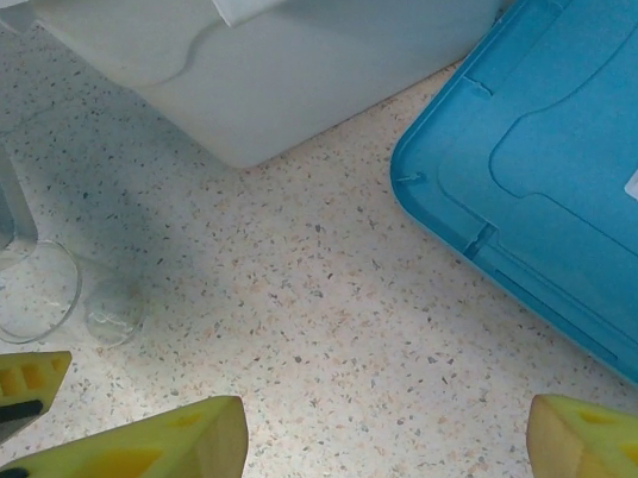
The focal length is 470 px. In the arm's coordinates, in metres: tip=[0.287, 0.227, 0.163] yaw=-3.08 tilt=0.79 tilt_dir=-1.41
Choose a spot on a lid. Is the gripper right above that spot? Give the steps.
Lid: at (592, 134)
Spot straight below the gripper: (414, 409)
Offset right in the picture ≈ 0.105 m
Offset up in the picture ≈ 0.146 m
Picture right, in the arm's axes = (cos(yaw), sin(yaw)) = (cos(-3.08), sin(-3.08)) = (-0.998, -0.062)
Picture up, in the arm's axes = (-sin(yaw), cos(yaw)) = (0.062, -0.998)
Move = offset right × picture right + offset up × picture up = 0.105 × (-0.998, -0.062) + 0.146 × (0.062, -0.998) = (-0.096, -0.152) m
New position = tip + move = (0.287, 0.227) + (-0.096, -0.152) = (0.191, 0.075) m
Length of the move = √((-0.096)² + (-0.152)²) = 0.180 m
Lined up (within 0.02 m)? 0.180 ≥ 0.02, so no
